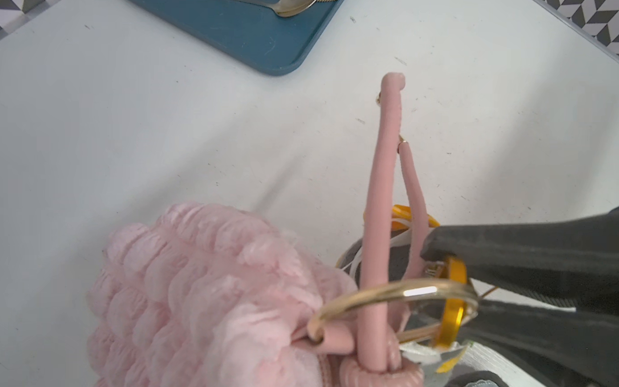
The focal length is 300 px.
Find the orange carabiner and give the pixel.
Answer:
(450, 312)

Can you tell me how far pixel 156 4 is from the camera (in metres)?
0.375

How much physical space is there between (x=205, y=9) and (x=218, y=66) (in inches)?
2.69

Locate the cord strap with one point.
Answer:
[380, 210]

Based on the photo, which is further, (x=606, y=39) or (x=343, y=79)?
(x=606, y=39)

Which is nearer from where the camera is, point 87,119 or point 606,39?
point 87,119

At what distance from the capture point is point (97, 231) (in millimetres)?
290

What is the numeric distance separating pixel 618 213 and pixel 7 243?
15.62 inches

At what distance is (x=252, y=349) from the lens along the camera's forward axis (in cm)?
6.8

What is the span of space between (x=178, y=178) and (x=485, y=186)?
316 mm

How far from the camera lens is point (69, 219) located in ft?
0.964

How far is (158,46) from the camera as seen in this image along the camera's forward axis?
361 millimetres

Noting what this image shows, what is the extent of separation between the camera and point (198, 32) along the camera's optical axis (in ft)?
1.191

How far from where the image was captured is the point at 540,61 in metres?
0.382

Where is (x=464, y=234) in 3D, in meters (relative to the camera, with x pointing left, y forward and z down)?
(-0.046, 0.082, 0.011)

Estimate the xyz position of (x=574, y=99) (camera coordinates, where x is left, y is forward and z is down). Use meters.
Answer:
(-0.347, 0.362, -0.116)

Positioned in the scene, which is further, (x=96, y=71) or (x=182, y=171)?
(x=96, y=71)

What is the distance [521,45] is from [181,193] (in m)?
0.456

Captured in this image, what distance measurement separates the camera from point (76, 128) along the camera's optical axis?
326mm
